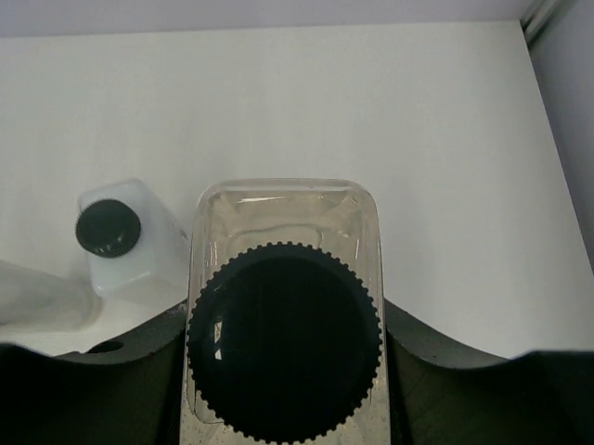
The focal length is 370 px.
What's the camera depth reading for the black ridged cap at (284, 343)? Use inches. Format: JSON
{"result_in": 2.9}
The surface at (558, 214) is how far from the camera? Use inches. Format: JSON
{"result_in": 16.1}
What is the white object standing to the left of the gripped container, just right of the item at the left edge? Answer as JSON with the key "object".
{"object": "bottle"}
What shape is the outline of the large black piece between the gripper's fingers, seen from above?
It is round, with a toothed edge.
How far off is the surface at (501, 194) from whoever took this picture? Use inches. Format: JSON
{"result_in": 16.4}
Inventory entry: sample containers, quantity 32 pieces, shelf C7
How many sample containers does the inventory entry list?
The entry lists 32 pieces.
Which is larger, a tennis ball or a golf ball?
A tennis ball
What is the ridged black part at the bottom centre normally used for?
It is used to close a container and keep its contents inside.
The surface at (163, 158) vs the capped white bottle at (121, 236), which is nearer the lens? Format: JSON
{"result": "capped white bottle at (121, 236)"}
